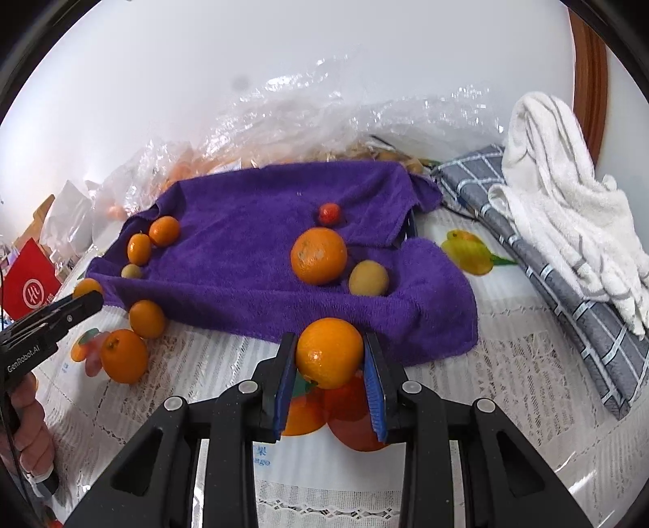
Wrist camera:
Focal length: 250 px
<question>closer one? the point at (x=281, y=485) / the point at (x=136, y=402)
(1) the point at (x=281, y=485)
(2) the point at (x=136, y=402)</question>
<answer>(1) the point at (x=281, y=485)</answer>
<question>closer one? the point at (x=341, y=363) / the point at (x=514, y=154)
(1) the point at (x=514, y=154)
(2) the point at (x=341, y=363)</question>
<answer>(2) the point at (x=341, y=363)</answer>
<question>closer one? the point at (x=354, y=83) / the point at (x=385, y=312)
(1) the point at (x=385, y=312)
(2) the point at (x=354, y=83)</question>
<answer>(1) the point at (x=385, y=312)</answer>
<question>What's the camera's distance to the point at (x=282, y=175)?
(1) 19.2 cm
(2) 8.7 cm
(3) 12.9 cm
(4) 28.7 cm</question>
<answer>(4) 28.7 cm</answer>
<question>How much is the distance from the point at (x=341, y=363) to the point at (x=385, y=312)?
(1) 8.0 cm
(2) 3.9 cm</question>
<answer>(2) 3.9 cm</answer>
